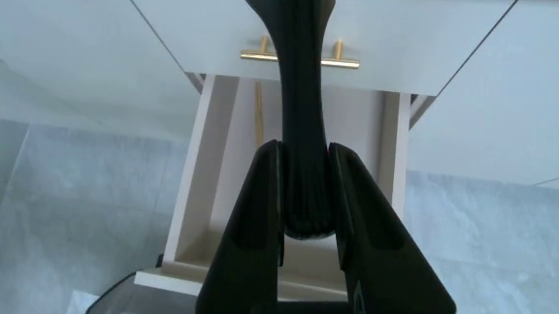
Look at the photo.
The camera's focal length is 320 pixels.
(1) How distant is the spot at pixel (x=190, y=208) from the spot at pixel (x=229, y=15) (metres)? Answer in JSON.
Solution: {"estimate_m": 0.332}
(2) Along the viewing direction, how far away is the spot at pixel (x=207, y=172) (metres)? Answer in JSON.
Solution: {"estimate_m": 0.601}
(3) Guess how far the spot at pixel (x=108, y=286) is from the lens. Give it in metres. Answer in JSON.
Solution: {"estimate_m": 1.050}
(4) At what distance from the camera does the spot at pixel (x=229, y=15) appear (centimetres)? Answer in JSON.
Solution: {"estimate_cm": 34.2}
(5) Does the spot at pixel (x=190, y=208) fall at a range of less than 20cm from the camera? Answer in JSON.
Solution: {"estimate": false}
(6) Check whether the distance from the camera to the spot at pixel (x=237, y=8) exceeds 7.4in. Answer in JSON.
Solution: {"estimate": true}
